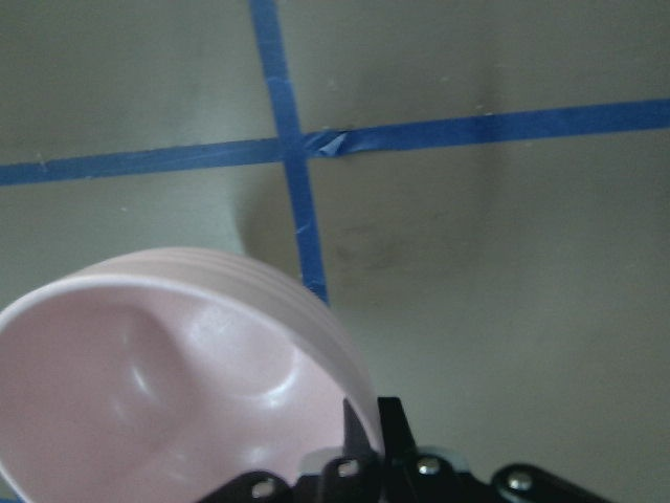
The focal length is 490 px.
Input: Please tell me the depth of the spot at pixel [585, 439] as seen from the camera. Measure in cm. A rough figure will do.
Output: about 22 cm
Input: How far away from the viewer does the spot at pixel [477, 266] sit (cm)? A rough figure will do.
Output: about 20 cm
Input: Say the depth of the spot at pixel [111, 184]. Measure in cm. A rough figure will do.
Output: about 22 cm
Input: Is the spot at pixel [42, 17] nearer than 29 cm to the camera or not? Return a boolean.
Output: true
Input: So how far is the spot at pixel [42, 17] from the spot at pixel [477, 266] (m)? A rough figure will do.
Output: about 0.20 m
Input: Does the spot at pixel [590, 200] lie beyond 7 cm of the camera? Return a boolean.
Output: true
